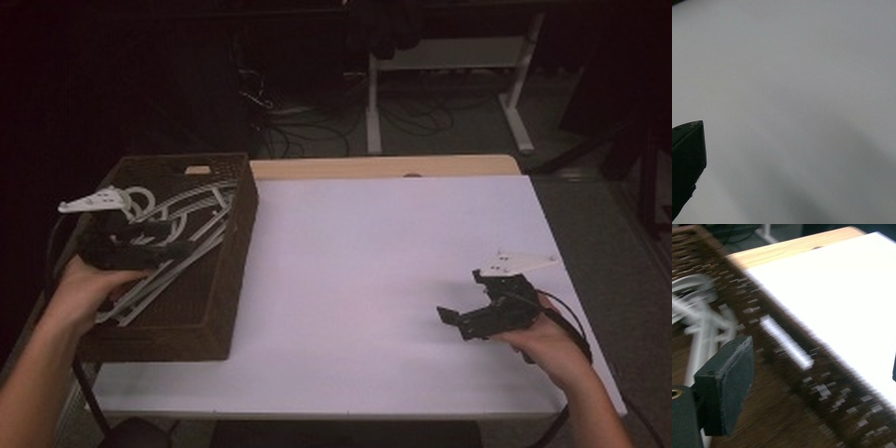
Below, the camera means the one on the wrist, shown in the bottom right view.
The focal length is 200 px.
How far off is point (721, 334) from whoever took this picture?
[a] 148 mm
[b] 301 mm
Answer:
[b]
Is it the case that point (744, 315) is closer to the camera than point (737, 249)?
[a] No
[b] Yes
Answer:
[b]
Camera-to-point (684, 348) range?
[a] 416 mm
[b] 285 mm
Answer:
[b]
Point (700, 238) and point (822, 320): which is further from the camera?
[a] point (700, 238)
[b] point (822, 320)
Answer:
[b]
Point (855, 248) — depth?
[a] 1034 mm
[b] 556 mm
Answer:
[b]
